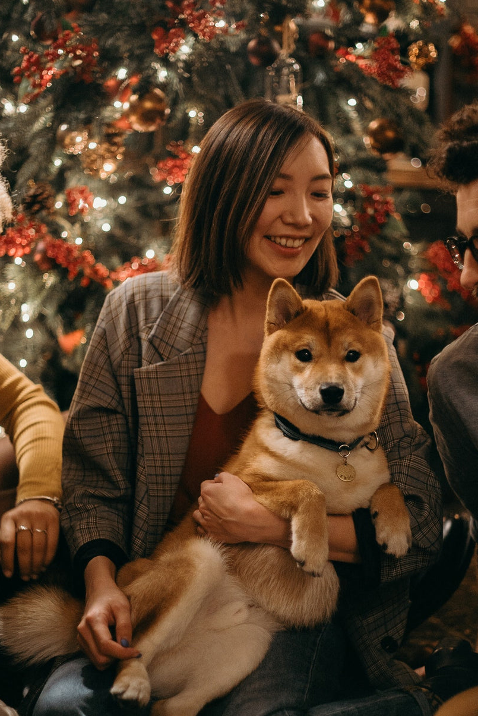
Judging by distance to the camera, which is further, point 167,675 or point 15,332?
point 15,332

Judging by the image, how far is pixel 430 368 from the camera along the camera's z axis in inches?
71.9

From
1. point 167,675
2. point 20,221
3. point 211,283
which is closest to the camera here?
point 167,675

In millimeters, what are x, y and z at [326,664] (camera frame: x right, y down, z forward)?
(206, 724, 1591)

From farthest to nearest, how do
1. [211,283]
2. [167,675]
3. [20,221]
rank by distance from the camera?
[20,221] → [211,283] → [167,675]

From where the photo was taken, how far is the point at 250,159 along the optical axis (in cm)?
172

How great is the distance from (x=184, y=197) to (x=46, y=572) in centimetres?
105

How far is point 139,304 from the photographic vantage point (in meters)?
1.82

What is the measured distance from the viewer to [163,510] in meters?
1.69

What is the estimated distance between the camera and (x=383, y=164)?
282 cm

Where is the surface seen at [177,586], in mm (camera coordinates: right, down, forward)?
(-137, 512, 1510)

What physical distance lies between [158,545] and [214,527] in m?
0.18

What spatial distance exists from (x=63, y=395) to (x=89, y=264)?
0.57 meters

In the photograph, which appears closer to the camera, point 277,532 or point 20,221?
point 277,532

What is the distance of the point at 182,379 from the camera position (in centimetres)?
173

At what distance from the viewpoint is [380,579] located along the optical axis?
1551 mm

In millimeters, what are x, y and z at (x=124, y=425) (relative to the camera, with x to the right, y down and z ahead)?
(-295, 174, 1744)

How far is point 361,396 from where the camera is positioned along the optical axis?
1608 mm

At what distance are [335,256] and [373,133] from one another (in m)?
0.99

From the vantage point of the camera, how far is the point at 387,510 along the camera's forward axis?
152 centimetres

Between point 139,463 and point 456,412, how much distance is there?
2.64 ft

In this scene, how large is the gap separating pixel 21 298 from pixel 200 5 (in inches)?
52.1

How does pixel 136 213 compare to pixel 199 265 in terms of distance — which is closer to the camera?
pixel 199 265
